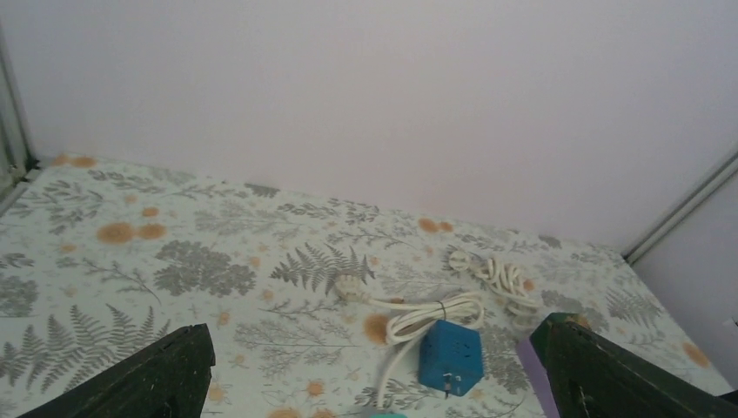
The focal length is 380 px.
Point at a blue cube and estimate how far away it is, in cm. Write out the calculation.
Position in the image: (452, 366)
Endpoints: (442, 390), (462, 326)
Span in the image = √((462 - 442)² + (390 - 326)²) = 67 px
Real span ≈ 8.0 cm
Depth = focal length × real span / span in the image = 380 × 8.0 / 67 = 45.4 cm
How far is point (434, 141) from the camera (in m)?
0.63
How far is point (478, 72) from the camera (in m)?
0.56
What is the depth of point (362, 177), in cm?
66.3
